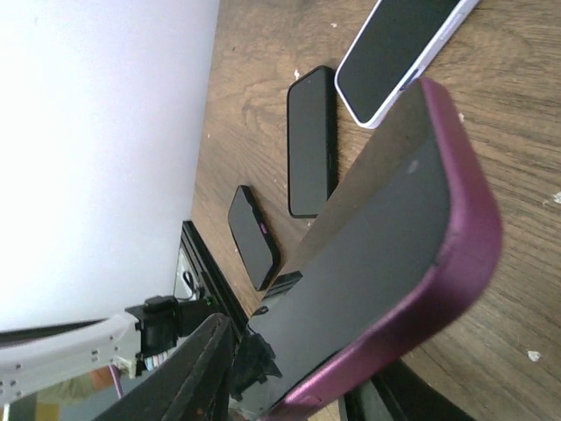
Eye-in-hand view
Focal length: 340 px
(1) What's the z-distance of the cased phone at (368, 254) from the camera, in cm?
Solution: About 6.3 cm from the camera.
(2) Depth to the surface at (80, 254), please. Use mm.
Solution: Roughly 789 mm from the viewpoint.
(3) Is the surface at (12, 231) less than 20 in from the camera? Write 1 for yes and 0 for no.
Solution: 0
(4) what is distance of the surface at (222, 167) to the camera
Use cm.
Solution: Close to 61.8 cm.
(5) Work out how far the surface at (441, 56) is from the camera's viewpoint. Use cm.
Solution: About 23.4 cm from the camera.
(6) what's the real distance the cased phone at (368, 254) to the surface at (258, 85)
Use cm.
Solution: Roughly 47.1 cm in a straight line.
